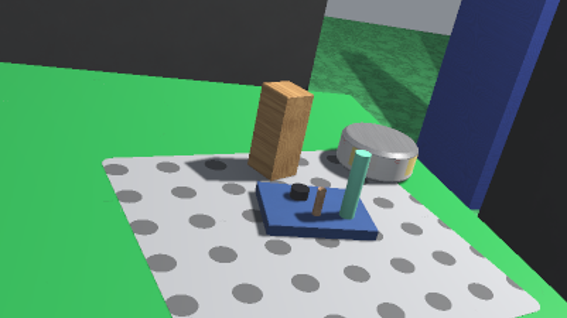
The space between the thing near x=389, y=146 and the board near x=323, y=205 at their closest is 5 cm.
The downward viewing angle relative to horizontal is 25 deg.
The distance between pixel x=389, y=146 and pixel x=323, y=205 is 13 cm.
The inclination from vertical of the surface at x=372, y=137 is 90 deg.
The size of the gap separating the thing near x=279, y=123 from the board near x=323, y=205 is 2 cm.
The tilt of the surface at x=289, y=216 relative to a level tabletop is 0 deg.
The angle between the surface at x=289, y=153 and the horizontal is 90 deg.
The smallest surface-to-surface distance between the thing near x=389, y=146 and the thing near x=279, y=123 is 6 cm.
